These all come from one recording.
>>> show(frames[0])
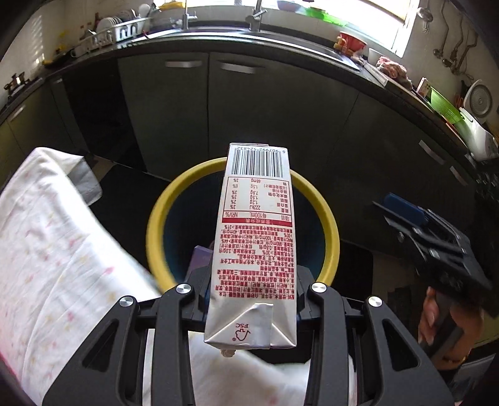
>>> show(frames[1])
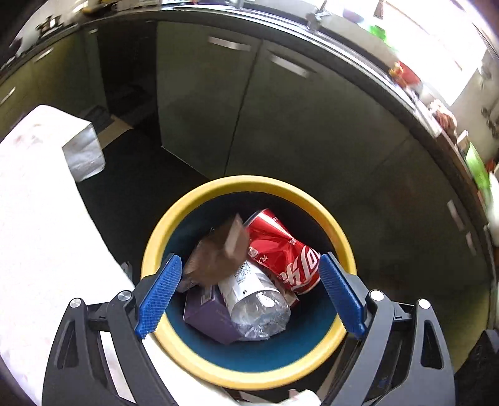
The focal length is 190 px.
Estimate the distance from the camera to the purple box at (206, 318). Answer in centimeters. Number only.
18.3
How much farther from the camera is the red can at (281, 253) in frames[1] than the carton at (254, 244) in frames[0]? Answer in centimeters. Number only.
12.9
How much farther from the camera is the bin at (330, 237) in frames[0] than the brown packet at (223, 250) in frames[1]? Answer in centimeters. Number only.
4.0
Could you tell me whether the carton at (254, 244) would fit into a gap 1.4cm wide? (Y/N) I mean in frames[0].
N.
